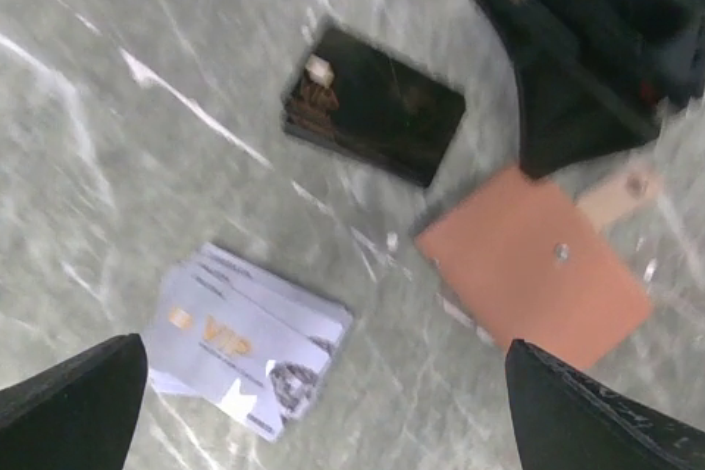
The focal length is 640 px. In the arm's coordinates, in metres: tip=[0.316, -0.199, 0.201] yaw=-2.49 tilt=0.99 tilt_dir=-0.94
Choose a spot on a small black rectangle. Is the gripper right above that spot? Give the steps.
Small black rectangle: pixel (375, 112)
Spot straight below the gripper: (327, 346)
Gap right in the image ≈ 0.023 m
Gap up in the image ≈ 0.124 m
Image right, in the arm's axes = (cos(yaw), sin(yaw)) = (cos(-2.49), sin(-2.49)) = (-0.795, -0.606)
Image up, in the arm's axes = (-sin(yaw), cos(yaw)) = (0.606, -0.795)
Move = gap right × image right + gap up × image up = 0.023 × (-0.795, -0.606) + 0.124 × (0.606, -0.795) = (0.057, -0.113) m
New position = tip + move = (0.316, -0.199) + (0.057, -0.113) = (0.373, -0.312) m
Length of the move = √(0.057² + (-0.113)²) = 0.127 m
Lined up (within 0.02 m)? 0.127 ≥ 0.02, so no
